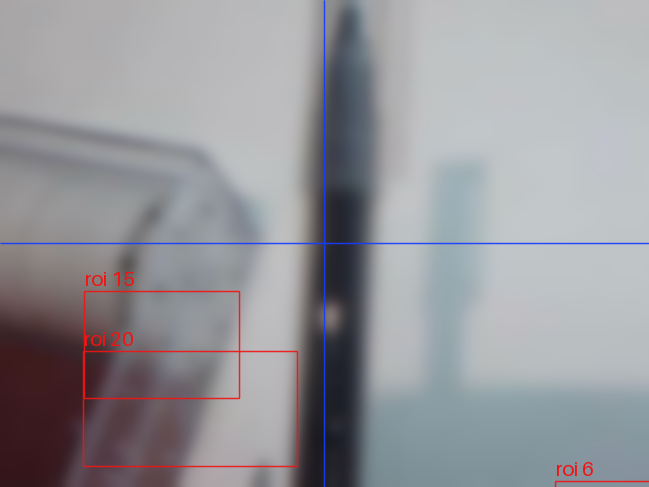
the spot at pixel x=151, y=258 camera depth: 19 cm
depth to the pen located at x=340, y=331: 10 cm
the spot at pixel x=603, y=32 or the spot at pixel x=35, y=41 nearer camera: the spot at pixel x=603, y=32
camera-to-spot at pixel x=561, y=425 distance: 20 cm
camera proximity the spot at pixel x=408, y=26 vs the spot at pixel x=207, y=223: the spot at pixel x=207, y=223
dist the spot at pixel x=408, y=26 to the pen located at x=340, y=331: 16 cm
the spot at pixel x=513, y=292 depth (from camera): 22 cm
